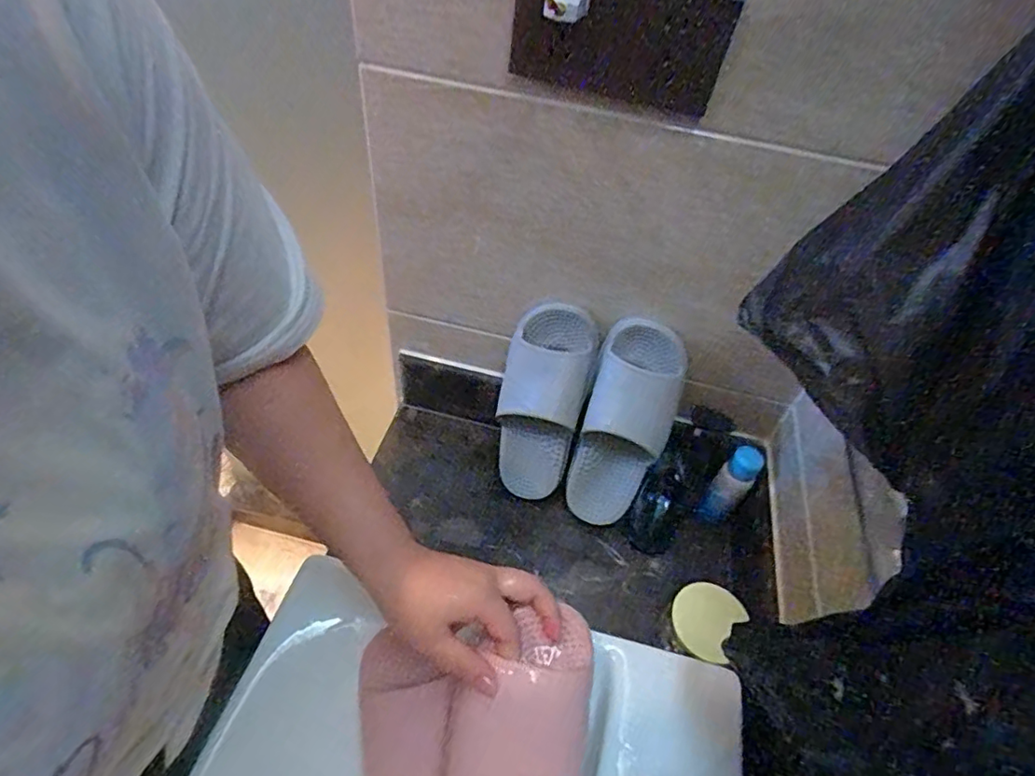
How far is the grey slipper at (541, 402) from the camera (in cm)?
70.1
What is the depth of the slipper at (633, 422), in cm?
68.2
